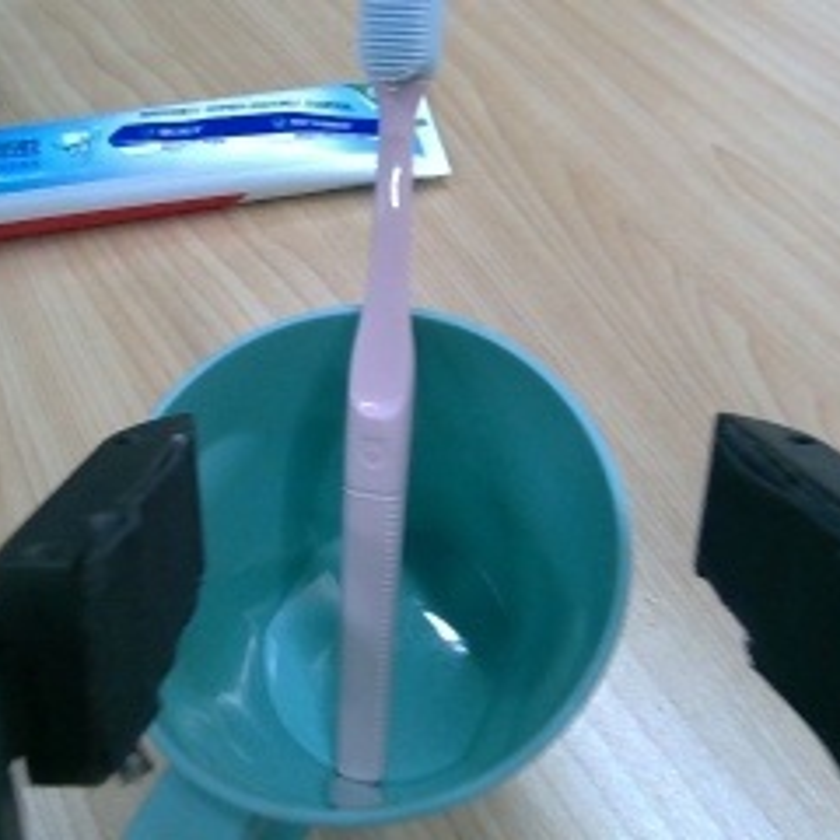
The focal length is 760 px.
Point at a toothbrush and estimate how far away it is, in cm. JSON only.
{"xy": [372, 435], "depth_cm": 14.2}
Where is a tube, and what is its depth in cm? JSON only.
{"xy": [169, 159], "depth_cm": 27.2}
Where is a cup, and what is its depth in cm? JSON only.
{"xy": [589, 502], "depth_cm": 12.7}
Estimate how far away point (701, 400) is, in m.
0.244
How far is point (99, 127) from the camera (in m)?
0.272
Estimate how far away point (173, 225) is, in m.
0.291
